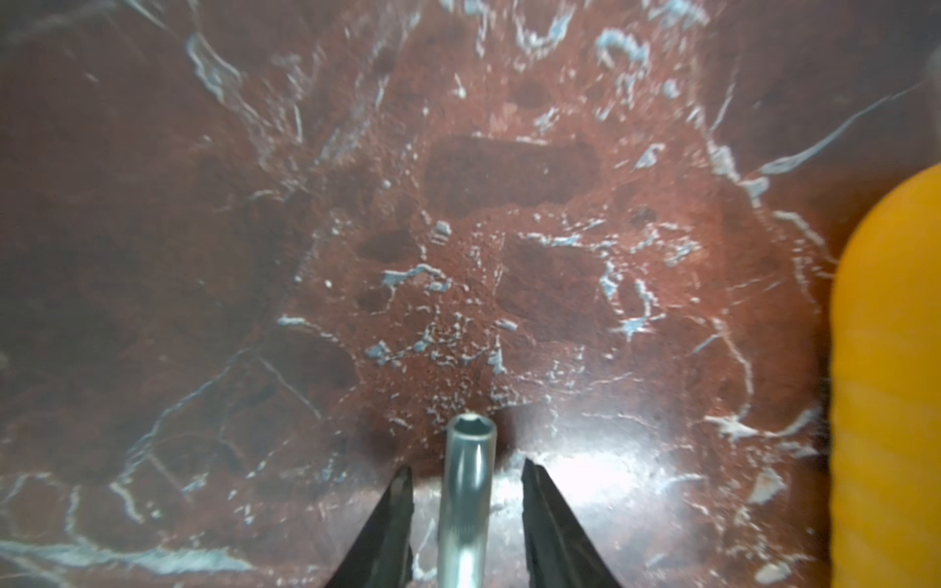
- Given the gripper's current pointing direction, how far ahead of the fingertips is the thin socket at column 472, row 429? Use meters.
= 0.006
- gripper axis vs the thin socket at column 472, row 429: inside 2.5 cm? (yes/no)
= Yes
